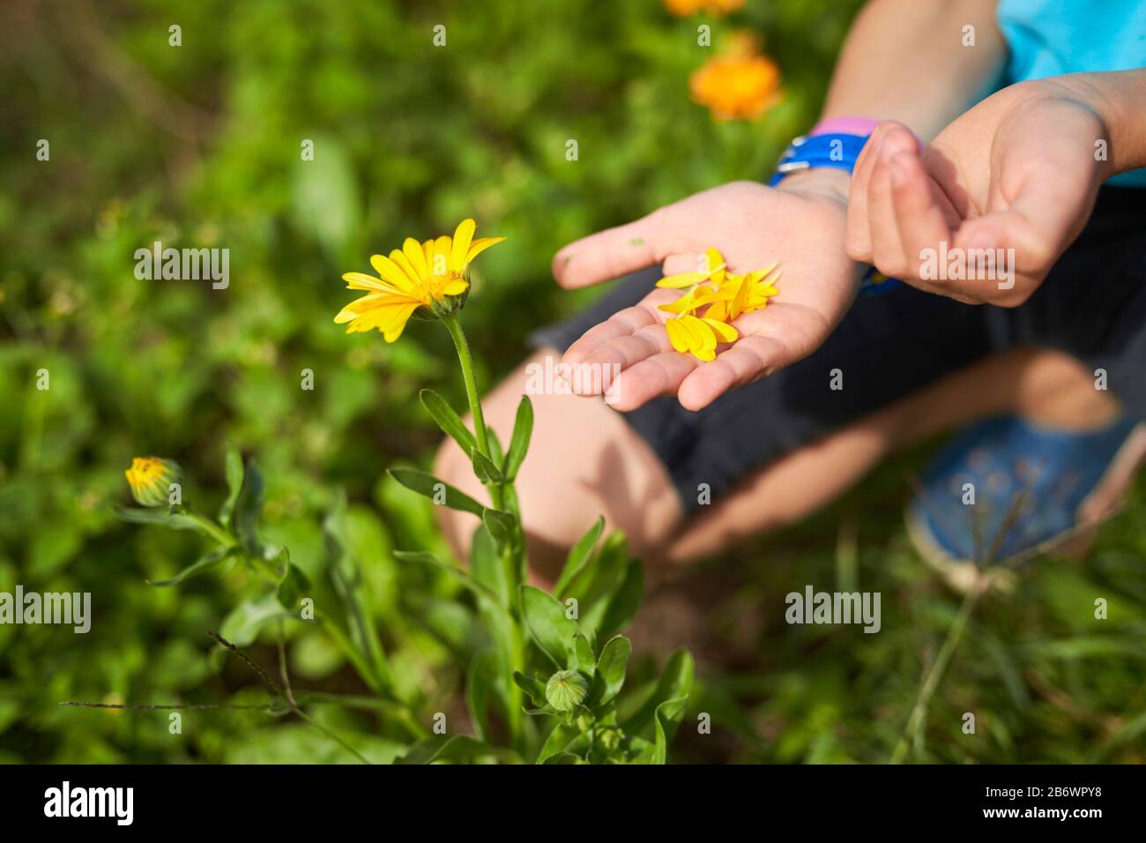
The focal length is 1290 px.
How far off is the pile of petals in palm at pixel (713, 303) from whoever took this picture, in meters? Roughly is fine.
0.44 m.
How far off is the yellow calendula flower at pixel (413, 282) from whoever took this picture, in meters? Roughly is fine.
0.40 m.
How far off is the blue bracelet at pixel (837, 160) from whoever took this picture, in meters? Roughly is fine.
0.49 m.
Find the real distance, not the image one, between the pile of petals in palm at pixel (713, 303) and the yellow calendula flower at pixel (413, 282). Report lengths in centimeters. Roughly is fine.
11 cm.
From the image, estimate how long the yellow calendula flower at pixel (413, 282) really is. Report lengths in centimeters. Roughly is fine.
6 cm.
